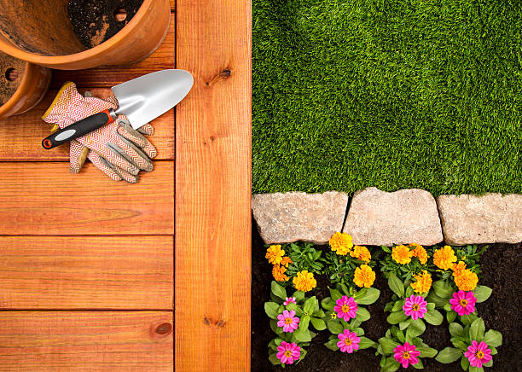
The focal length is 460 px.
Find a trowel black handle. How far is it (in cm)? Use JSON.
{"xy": [79, 129], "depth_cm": 84.9}
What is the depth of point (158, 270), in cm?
90.6
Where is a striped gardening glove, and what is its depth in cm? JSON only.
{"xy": [103, 140], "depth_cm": 87.9}
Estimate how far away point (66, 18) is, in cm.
86.8
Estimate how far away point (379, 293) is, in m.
1.298
